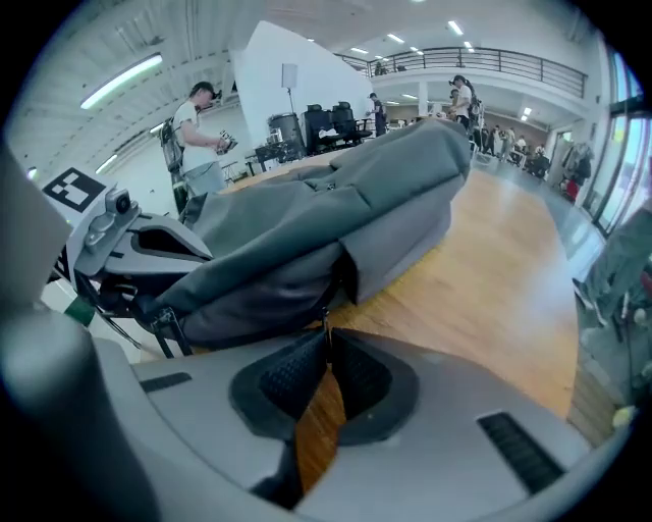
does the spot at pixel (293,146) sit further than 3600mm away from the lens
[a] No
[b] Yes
[a] No
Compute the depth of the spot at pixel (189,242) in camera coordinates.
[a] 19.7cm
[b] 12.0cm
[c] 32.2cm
[b] 12.0cm
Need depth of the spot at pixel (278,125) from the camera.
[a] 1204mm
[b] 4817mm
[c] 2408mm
[c] 2408mm
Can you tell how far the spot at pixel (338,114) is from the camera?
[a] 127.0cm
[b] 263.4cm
[b] 263.4cm
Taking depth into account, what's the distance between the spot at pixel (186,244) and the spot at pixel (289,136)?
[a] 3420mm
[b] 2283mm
[a] 3420mm
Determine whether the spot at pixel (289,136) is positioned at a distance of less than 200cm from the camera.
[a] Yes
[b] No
[b] No
